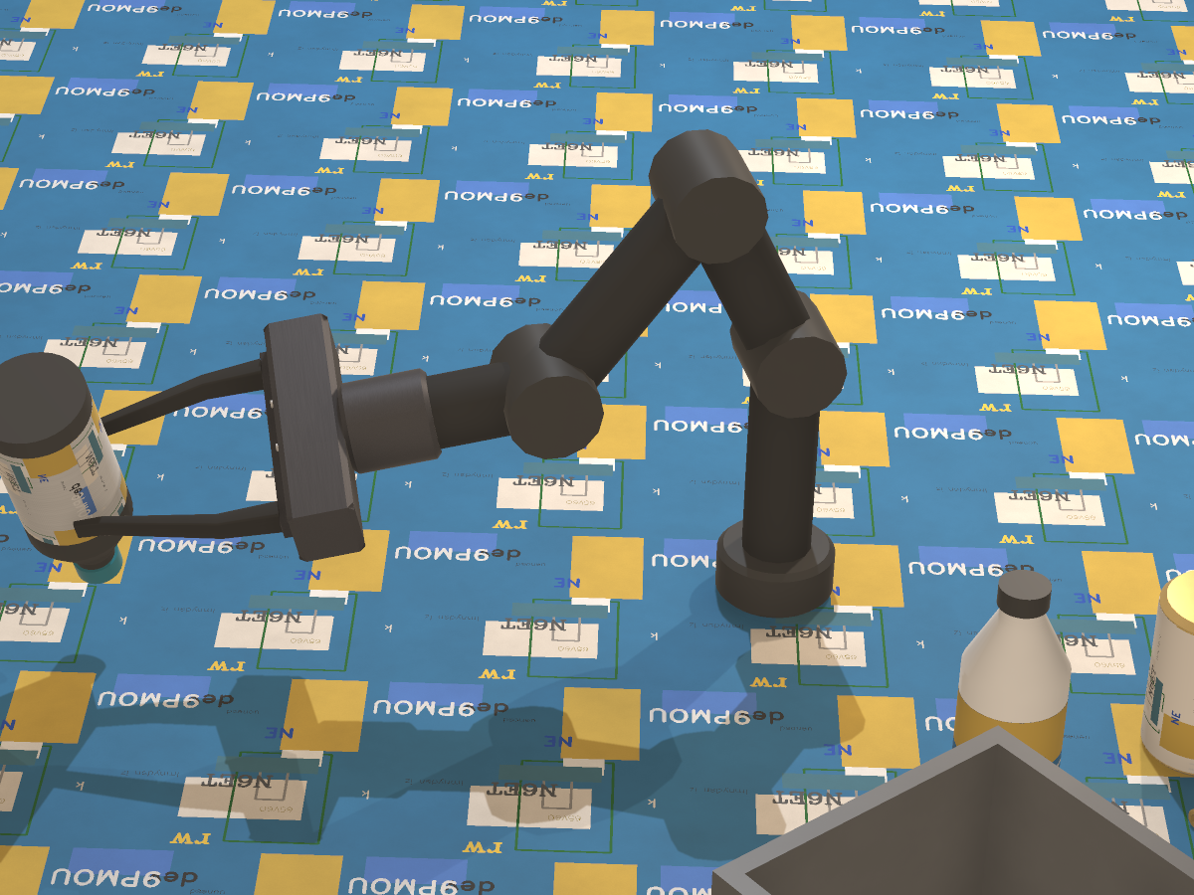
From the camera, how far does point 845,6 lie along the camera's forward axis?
9.468 feet

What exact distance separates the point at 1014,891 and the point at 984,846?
0.094ft

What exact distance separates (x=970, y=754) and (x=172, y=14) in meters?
1.422

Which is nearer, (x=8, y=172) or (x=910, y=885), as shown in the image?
(x=910, y=885)

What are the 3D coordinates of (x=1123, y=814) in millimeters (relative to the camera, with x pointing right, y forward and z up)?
(271, 1626, -189)

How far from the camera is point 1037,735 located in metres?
1.798

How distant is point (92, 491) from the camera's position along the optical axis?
6.235ft

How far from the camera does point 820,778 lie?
1.921 meters

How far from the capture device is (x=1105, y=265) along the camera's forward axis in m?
2.479

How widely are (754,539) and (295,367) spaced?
328 mm

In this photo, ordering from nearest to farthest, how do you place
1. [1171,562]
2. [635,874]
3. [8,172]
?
[635,874], [1171,562], [8,172]

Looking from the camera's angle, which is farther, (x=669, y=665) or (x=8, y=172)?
(x=8, y=172)

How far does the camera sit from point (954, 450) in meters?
2.242

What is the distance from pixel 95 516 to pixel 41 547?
0.048 meters

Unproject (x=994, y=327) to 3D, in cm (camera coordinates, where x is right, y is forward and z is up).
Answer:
(30.1, 239.2, 9.1)

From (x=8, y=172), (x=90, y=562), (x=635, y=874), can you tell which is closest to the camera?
(x=635, y=874)

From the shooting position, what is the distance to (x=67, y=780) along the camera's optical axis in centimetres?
190.5

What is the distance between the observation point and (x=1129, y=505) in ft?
7.171

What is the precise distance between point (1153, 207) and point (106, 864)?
44.19 inches

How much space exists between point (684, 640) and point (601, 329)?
24.1cm

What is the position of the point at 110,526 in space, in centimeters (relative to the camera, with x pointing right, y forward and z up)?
(-29.4, 190.7, -4.8)

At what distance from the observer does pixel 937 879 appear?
1695 mm
